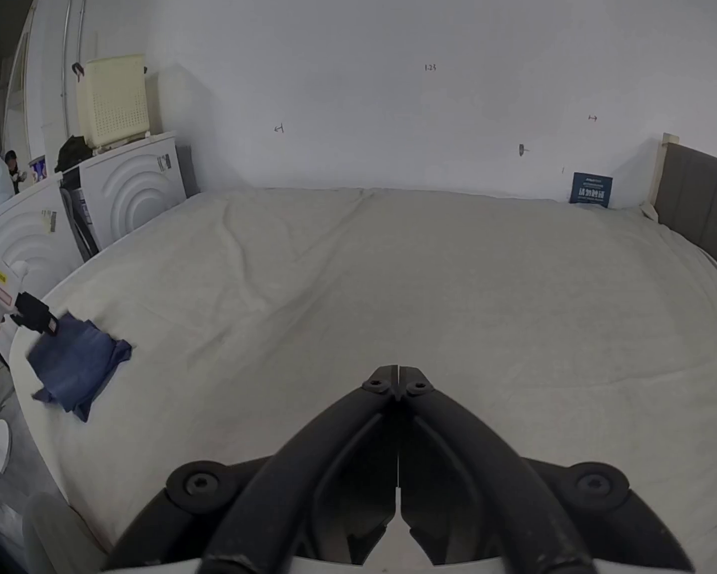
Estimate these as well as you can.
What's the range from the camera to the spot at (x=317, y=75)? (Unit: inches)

35.2 inches

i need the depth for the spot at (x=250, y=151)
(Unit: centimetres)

118.0 centimetres

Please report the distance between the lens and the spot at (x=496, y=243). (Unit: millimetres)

598 millimetres

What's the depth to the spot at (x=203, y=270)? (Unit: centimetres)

60.7 centimetres

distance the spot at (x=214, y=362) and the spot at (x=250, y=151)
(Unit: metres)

1.119 metres

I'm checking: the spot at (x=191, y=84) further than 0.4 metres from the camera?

Yep

